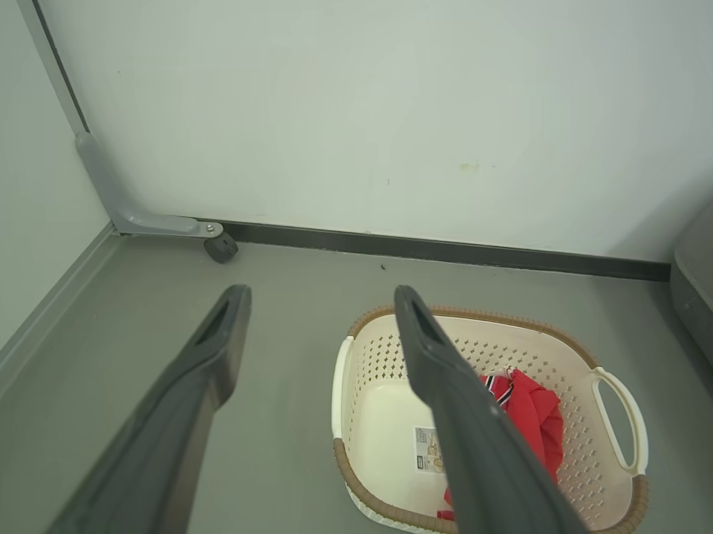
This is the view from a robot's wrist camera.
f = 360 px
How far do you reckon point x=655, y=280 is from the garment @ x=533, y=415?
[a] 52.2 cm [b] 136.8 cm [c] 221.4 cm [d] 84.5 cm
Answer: [a] 52.2 cm
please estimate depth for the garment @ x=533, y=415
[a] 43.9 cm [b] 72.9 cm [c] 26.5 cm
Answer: [a] 43.9 cm
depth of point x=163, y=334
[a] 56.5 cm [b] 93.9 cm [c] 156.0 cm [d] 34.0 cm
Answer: [a] 56.5 cm
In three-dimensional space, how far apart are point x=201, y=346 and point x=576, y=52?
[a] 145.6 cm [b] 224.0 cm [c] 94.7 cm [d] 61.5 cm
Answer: [d] 61.5 cm
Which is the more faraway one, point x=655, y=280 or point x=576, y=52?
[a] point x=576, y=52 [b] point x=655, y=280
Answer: [b] point x=655, y=280
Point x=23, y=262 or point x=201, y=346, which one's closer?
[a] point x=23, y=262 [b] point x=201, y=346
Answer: [b] point x=201, y=346
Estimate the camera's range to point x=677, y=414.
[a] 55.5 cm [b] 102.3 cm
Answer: [a] 55.5 cm
